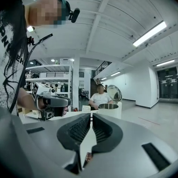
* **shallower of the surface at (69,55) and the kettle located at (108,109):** kettle located at (108,109)
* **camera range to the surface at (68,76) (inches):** 68.1
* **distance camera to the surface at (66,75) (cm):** 172.2
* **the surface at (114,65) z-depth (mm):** 3331
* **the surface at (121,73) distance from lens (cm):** 396.7
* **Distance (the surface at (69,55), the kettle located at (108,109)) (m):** 2.662
